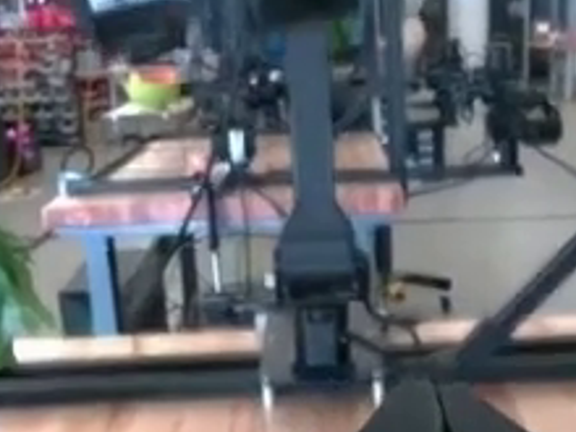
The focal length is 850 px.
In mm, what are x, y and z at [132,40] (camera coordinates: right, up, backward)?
(-72, 81, -410)

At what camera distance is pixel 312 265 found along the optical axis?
31.50 inches

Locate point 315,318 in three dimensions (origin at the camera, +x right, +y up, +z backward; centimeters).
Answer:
(2.8, -10.0, -81.9)

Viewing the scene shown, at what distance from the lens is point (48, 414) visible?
2.621ft

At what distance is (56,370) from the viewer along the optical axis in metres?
0.88

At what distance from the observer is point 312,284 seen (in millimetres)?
803

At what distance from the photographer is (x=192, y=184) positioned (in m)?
1.93

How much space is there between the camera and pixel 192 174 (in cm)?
200.9

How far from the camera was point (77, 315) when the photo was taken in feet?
7.57

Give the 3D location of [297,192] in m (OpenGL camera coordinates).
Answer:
(0.010, 0.021, -0.793)

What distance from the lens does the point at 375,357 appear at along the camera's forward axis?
32.88 inches

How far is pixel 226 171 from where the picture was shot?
1.85m
